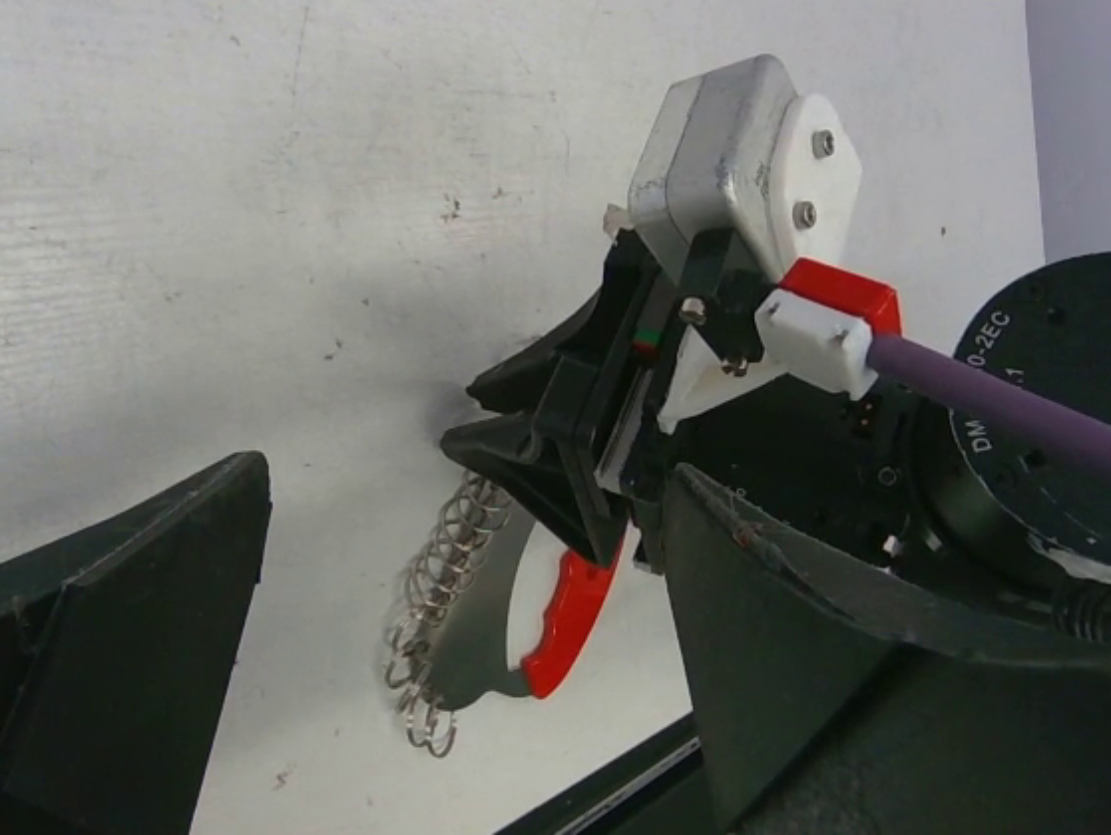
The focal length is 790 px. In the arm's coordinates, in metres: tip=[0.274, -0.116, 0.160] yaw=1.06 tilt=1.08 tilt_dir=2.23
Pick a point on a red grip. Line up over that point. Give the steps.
Red grip: at (582, 586)
Where the gripper would land: (225, 452)
Error right in the image ≈ 0.162 m
Error up in the image ≈ -0.062 m
Image right, in the arm's axes = (cos(yaw), sin(yaw)) = (cos(1.06), sin(1.06)) = (0.489, 0.872)
Image up, in the arm's axes = (-sin(yaw), cos(yaw)) = (-0.872, 0.489)
Move = error right × image right + error up × image up = 0.162 × (0.489, 0.872) + (-0.062) × (-0.872, 0.489) = (0.133, 0.111) m
Target = tip + move = (0.274, -0.116) + (0.133, 0.111) = (0.407, -0.005) m
Distance to move = √(0.133² + 0.111²) = 0.173 m
Lined up before moving (within 0.02 m)? 0.173 ≥ 0.02, so no
